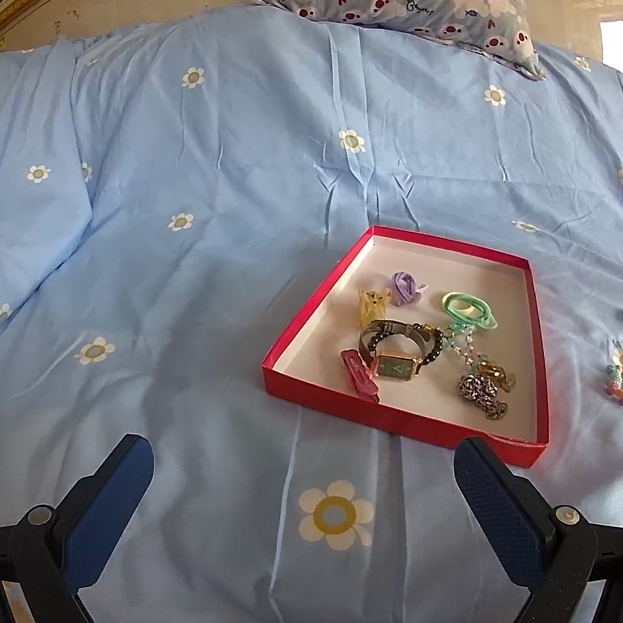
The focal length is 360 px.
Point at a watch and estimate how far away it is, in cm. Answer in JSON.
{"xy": [393, 366], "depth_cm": 27.5}
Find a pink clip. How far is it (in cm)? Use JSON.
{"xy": [360, 382], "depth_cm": 26.6}
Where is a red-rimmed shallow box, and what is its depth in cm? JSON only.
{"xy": [429, 257], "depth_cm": 43.5}
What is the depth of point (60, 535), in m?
0.055
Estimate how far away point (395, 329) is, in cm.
31.2
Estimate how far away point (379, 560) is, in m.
0.173
